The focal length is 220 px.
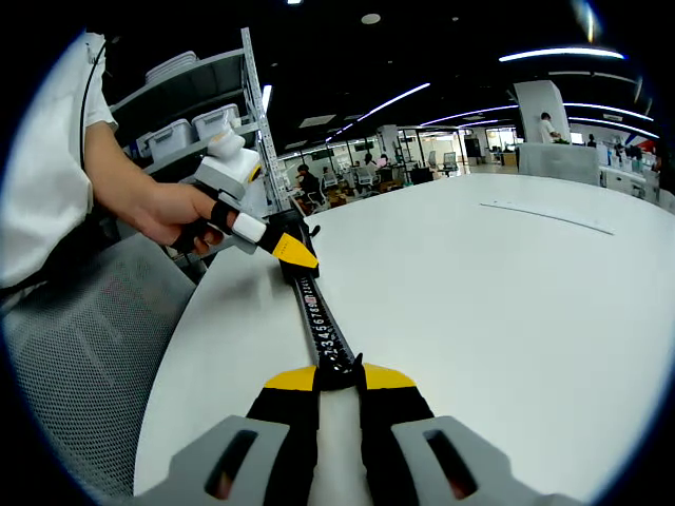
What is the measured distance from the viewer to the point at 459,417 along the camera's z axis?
0.078m

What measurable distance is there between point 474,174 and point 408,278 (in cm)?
96.6

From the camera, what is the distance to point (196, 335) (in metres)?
0.205

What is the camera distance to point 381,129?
5231mm

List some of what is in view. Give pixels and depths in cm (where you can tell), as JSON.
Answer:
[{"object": "case", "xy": [293, 234]}, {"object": "blade", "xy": [323, 327], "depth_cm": 15.9}]

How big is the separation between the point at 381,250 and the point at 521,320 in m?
0.206

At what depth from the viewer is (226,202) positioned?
0.210 meters

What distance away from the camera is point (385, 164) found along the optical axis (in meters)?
5.296

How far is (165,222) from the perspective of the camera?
19.2cm

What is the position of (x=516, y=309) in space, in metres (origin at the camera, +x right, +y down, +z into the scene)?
(0.131, 0.037, 0.127)

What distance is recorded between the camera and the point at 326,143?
5.475 meters

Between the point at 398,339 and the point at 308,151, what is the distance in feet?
20.579

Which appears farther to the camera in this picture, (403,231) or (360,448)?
(403,231)

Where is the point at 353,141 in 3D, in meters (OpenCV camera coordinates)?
(0.340, -3.245, 5.468)

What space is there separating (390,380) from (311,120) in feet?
19.437

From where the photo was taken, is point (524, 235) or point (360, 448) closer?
point (360, 448)

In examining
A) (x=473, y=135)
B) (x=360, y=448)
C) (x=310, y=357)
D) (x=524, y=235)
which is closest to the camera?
(x=360, y=448)

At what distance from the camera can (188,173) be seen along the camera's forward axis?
116.7 centimetres
